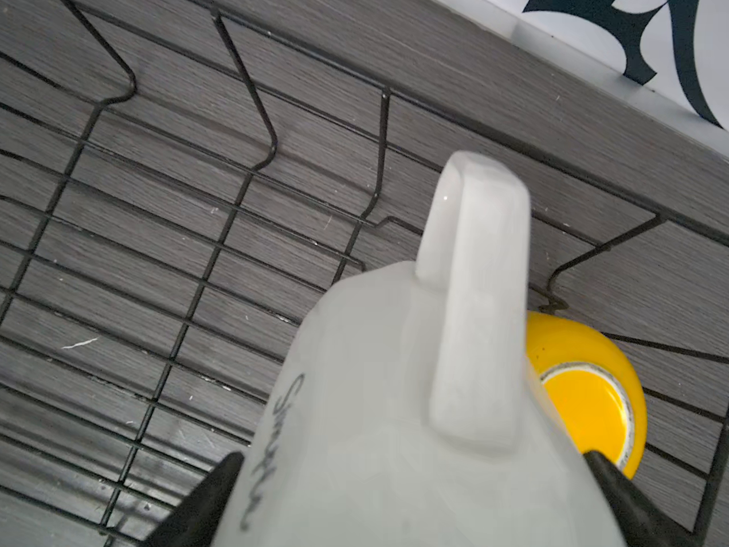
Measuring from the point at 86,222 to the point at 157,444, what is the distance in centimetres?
15.2

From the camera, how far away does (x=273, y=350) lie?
28.5 centimetres

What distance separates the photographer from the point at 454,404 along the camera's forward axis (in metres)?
0.062

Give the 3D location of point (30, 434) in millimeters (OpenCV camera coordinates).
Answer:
(-220, 100, 295)

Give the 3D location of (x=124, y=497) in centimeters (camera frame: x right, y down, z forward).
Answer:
(-15.8, 14.0, 29.0)

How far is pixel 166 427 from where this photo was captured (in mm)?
288

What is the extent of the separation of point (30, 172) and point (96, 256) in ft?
0.240

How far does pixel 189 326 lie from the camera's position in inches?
11.32

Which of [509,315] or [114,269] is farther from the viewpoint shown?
[114,269]

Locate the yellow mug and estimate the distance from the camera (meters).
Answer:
(583, 403), 0.154 meters

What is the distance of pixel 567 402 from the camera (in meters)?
0.154

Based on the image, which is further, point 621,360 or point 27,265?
point 27,265

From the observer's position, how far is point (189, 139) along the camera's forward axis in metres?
0.292

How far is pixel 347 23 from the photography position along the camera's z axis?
0.292m

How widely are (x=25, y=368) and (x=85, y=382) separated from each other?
4.0 centimetres

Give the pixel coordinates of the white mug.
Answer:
[363,379]

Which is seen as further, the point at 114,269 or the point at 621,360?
the point at 114,269

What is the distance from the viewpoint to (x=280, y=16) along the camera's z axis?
29.4 centimetres

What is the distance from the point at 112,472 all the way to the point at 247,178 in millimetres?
207
